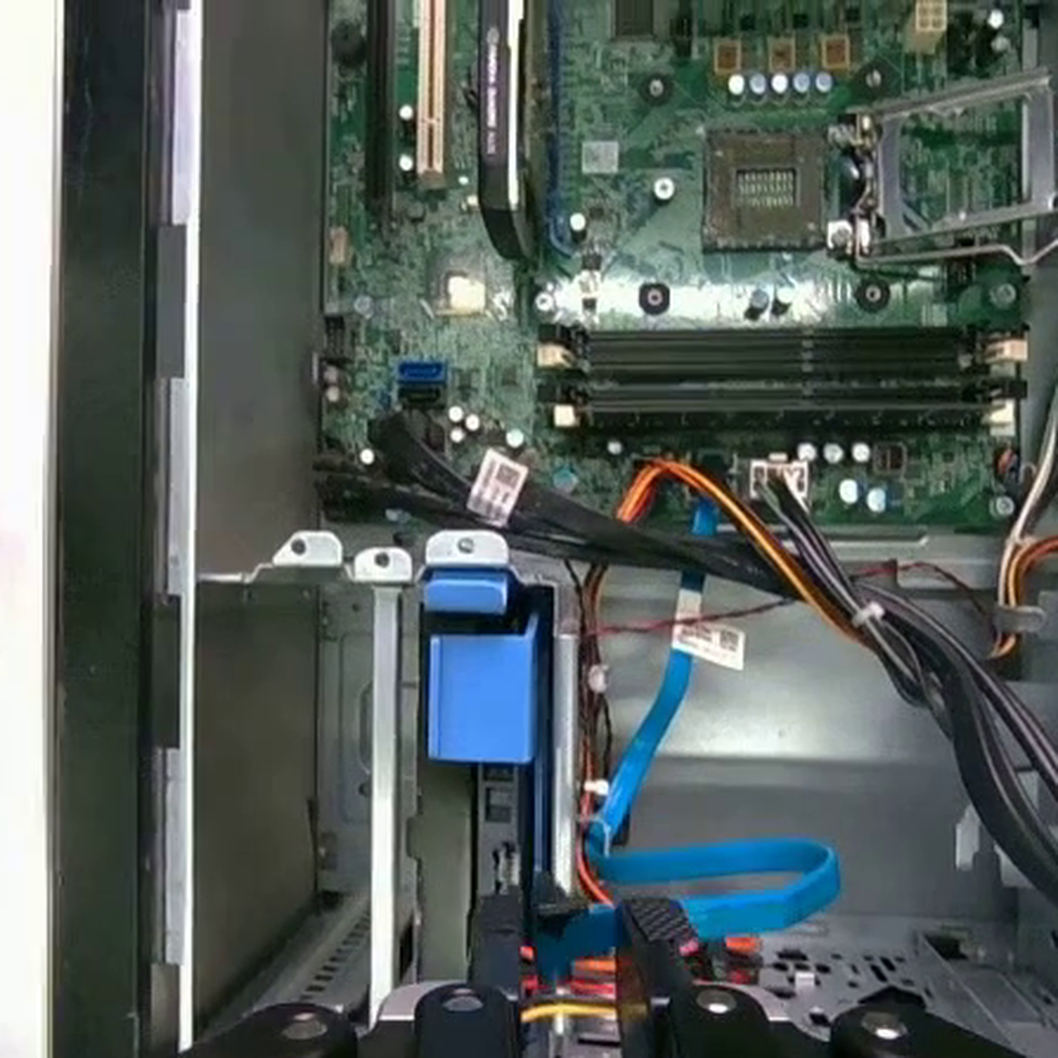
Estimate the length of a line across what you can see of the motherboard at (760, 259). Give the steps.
True size ≈ 24.6 cm
Endpoints: (326, 246), (1026, 267)
Apparent size = √((1026 − 326)² + (267 − 246)²) = 700 px
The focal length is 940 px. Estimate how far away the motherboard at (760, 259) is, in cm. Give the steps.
Distance = focal length × true size ÷ apparent size = 940 × 24.6 ÷ 700 = 33.0 cm
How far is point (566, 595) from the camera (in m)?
0.217
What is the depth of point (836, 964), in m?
0.320
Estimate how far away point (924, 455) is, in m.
0.323
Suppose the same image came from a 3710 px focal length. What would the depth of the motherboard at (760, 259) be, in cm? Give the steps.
Distance = focal length × true size ÷ apparent size = 3710 × 24.6 ÷ 700 = 130.4 cm
